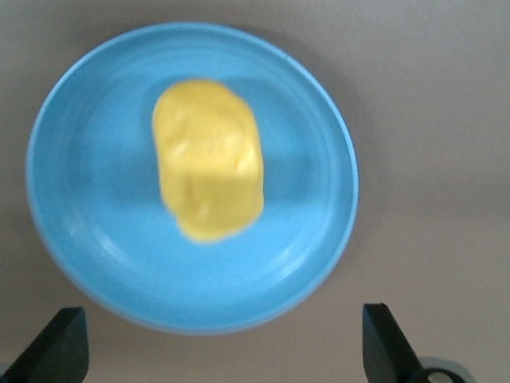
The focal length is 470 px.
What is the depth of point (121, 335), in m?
0.343
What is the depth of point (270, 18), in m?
0.275
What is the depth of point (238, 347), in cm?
34.5
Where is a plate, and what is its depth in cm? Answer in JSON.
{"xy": [109, 232], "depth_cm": 30.8}
